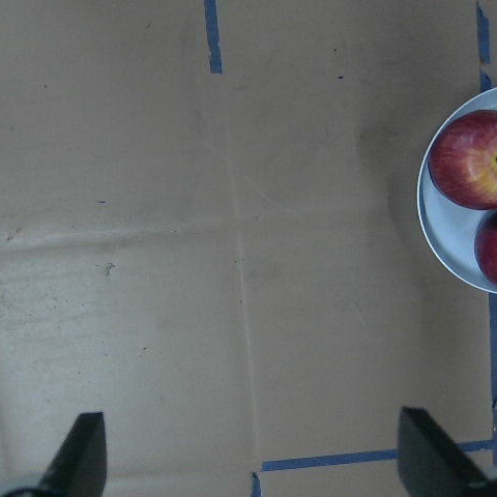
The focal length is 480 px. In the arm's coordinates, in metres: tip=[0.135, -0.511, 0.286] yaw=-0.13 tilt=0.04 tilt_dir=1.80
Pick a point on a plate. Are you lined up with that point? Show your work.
Plate: at (449, 225)
Spot straight below the gripper: (232, 295)
Error right in the image ≈ 0.194 m
Error up in the image ≈ 0.062 m
Image right, in the arm's axes = (cos(yaw), sin(yaw)) = (cos(-0.13), sin(-0.13)) = (0.992, -0.130)
Image up, in the arm's axes = (-sin(yaw), cos(yaw)) = (0.130, 0.992)
Move = error right · image right + error up · image up = 0.194 · (0.992, -0.130) + 0.062 · (0.130, 0.992) = (0.201, 0.036) m
New position = tip + move = (0.135, -0.511) + (0.201, 0.036) = (0.336, -0.475) m
Distance to move = √(0.201² + 0.036²) = 0.204 m
Lined up (within 0.02 m)? 0.204 ≥ 0.02, so no
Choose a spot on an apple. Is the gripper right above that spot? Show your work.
Apple: at (486, 155)
Spot straight below the gripper: (232, 295)
Error right in the image ≈ 0.191 m
Error up in the image ≈ 0.115 m
Image right, in the arm's axes = (cos(yaw), sin(yaw)) = (cos(-0.13), sin(-0.13)) = (0.992, -0.130)
Image up, in the arm's axes = (-sin(yaw), cos(yaw)) = (0.130, 0.992)
Move = error right · image right + error up · image up = 0.191 · (0.992, -0.130) + 0.115 · (0.130, 0.992) = (0.204, 0.089) m
New position = tip + move = (0.135, -0.511) + (0.204, 0.089) = (0.339, -0.422) m
Distance to move = √(0.204² + 0.089²) = 0.223 m
Lined up (within 0.02 m)? 0.223 ≥ 0.02, so no
